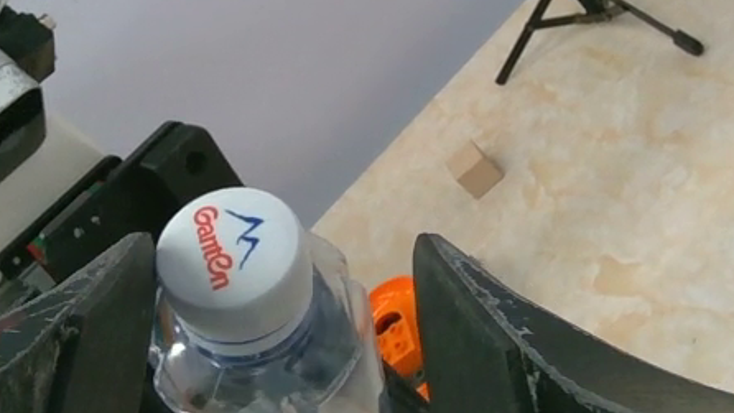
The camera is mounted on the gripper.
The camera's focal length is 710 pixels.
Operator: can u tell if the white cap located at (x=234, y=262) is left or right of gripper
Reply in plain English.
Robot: Aligning the TCP with the white cap located at (x=234, y=262) requires a shift to the left.
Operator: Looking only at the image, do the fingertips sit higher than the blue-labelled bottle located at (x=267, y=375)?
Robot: Yes.
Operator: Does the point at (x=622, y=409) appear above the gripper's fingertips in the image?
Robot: No.
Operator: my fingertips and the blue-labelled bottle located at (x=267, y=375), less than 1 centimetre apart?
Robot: no
